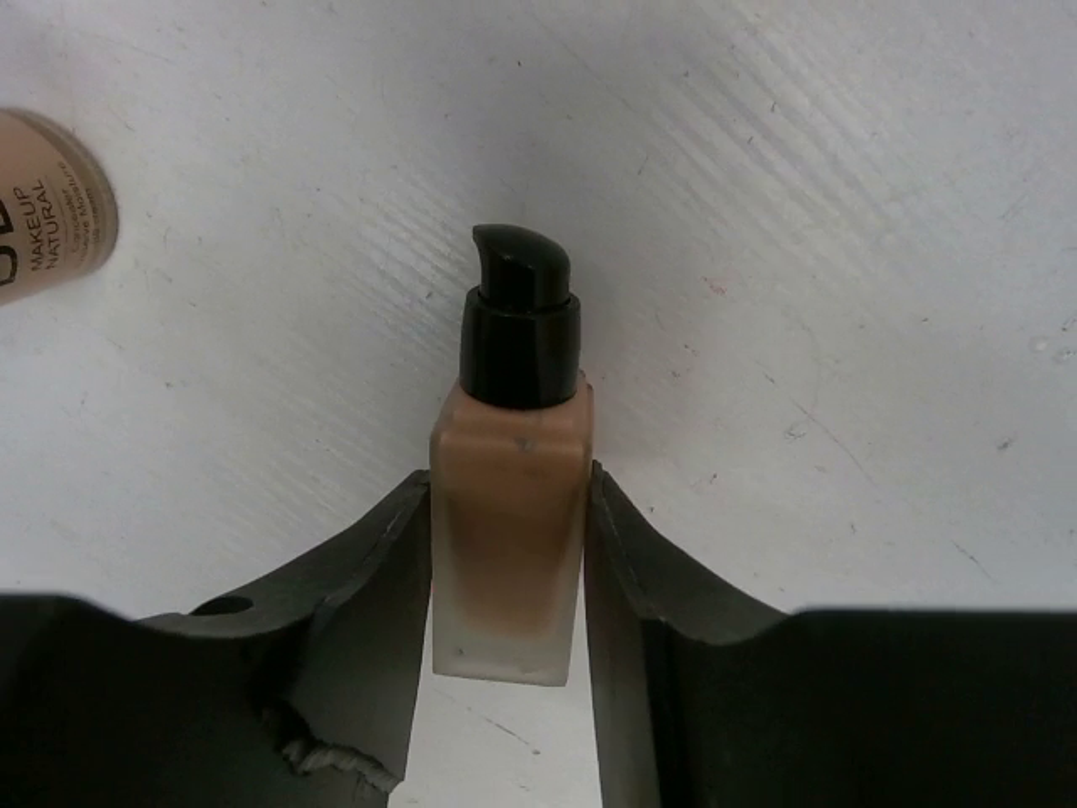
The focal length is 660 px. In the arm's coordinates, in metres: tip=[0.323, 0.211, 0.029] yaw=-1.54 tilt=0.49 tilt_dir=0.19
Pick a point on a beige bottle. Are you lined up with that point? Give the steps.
Beige bottle: pixel (510, 539)
Spot straight below the gripper: (511, 487)
Error right in the picture ≈ 0.002 m
Error up in the picture ≈ -0.002 m
Picture right, in the arm's axes = (cos(yaw), sin(yaw)) = (cos(-1.54), sin(-1.54)) = (0.031, -1.000)
Picture up, in the arm's axes = (-sin(yaw), cos(yaw)) = (1.000, 0.031)
Move = error right * picture right + error up * picture up = 0.002 * (0.031, -1.000) + (-0.002) * (1.000, 0.031) = (-0.002, -0.002) m
New position = tip + move = (0.323, 0.211) + (-0.002, -0.002) = (0.321, 0.209) m
Distance to move = sqrt((-0.002)^2 + (-0.002)^2) = 0.003 m
Lined up (within 0.02 m)? 0.003 < 0.02, so yes
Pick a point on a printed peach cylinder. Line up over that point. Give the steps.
Printed peach cylinder: pixel (42, 194)
Spot straight below the gripper: (511, 487)
Error right in the picture ≈ -0.088 m
Error up in the picture ≈ 0.063 m
Picture right, in the arm's axes = (cos(yaw), sin(yaw)) = (cos(-1.54), sin(-1.54)) = (0.031, -1.000)
Picture up, in the arm's axes = (-sin(yaw), cos(yaw)) = (1.000, 0.031)
Move = error right * picture right + error up * picture up = -0.088 * (0.031, -1.000) + 0.063 * (1.000, 0.031) = (0.060, 0.090) m
New position = tip + move = (0.323, 0.211) + (0.060, 0.090) = (0.383, 0.301) m
Distance to move = sqrt(0.060^2 + 0.090^2) = 0.108 m
Already lined up (within 0.02 m)? 0.108 >= 0.02, so no
